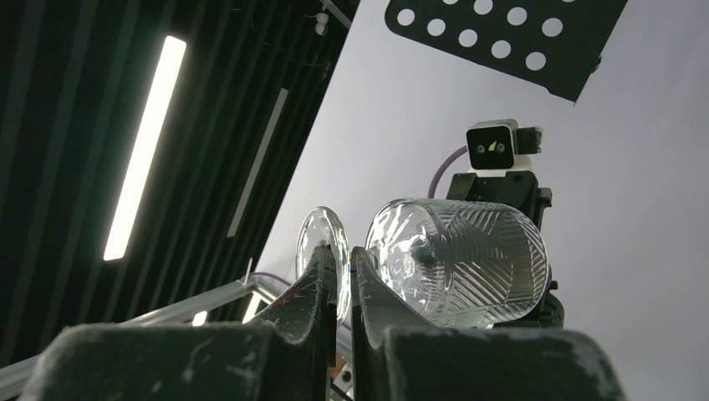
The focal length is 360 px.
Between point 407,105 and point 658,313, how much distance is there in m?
0.602

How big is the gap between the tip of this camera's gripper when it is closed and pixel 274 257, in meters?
0.832

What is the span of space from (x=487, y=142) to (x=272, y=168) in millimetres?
2556

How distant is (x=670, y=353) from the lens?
2.047ft

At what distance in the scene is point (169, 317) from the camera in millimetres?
730

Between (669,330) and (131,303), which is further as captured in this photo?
(131,303)

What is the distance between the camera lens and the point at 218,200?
240.8cm

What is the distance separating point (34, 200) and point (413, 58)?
1.571 meters

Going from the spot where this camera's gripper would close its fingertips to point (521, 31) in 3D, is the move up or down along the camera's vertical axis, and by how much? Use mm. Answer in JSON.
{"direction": "up", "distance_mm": 227}

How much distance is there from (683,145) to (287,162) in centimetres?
256.4

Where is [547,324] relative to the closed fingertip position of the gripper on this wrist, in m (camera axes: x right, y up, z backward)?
(0.194, -0.100, -0.205)

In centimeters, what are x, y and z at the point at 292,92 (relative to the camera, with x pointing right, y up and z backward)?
(-44.4, 78.6, -256.3)

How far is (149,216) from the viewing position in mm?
1977

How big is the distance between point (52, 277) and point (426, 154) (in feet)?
5.902

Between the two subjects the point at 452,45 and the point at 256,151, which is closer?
the point at 452,45

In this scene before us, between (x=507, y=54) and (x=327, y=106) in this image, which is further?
(x=327, y=106)

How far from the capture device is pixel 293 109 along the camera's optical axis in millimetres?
2655

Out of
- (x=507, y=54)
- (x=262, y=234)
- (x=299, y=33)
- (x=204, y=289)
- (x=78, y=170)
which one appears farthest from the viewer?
(x=262, y=234)

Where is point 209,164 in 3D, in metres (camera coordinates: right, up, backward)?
(-0.885, 0.232, -2.197)

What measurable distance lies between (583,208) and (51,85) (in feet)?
5.643

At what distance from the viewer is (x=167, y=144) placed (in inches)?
73.82

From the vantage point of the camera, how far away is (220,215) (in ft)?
8.189

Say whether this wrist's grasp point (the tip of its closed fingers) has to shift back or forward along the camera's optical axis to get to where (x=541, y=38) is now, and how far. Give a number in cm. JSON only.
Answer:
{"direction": "forward", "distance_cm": 27.6}

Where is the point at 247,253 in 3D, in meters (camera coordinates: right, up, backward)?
(-0.892, -0.419, -2.994)

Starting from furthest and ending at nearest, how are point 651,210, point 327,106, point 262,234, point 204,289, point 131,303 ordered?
point 262,234 > point 204,289 > point 131,303 > point 327,106 > point 651,210

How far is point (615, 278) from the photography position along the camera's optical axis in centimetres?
64.8

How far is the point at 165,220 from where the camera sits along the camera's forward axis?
2098mm
